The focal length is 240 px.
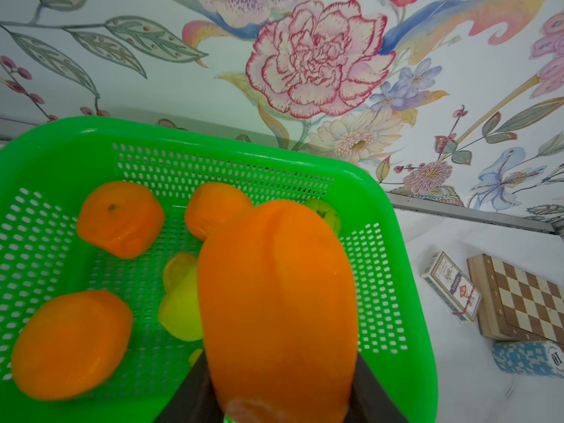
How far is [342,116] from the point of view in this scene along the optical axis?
322mm

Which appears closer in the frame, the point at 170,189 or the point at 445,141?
the point at 170,189

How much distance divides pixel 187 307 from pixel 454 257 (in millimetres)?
450

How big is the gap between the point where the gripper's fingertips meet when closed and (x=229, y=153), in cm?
19.6

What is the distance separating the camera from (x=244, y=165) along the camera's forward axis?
0.26 metres

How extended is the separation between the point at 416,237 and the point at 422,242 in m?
0.01

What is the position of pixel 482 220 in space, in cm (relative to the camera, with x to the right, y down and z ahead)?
(44.2, 1.9, 52.5)

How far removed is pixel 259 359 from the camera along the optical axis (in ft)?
0.23

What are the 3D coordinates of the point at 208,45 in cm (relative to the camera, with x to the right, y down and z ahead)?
(-7.5, -15.9, 23.7)

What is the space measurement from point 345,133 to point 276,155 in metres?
0.14

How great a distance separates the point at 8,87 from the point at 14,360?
27.8cm

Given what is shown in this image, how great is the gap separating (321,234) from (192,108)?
0.916 feet

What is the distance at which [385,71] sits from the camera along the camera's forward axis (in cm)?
27.1

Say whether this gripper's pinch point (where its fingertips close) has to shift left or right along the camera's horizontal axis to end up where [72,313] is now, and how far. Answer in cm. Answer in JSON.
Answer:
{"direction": "left", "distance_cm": 16.1}

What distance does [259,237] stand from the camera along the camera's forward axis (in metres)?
0.08

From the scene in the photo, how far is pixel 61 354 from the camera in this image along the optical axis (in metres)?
0.17

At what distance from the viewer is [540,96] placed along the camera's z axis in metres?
0.31

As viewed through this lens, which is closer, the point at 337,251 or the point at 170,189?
the point at 337,251

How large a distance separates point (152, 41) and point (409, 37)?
0.858ft

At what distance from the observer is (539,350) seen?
323 mm

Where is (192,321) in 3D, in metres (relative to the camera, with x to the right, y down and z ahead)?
(-0.079, 0.090, 0.210)

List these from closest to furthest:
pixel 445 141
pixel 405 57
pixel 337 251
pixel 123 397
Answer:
pixel 337 251 < pixel 123 397 < pixel 405 57 < pixel 445 141

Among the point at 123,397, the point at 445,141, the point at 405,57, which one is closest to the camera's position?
the point at 123,397

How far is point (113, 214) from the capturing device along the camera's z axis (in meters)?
0.23

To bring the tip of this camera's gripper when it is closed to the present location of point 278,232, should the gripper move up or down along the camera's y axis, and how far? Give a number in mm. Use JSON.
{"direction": "up", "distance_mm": 42}

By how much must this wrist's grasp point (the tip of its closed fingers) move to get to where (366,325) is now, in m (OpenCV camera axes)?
(0.100, 0.077, 0.188)

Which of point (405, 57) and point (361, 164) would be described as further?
point (361, 164)
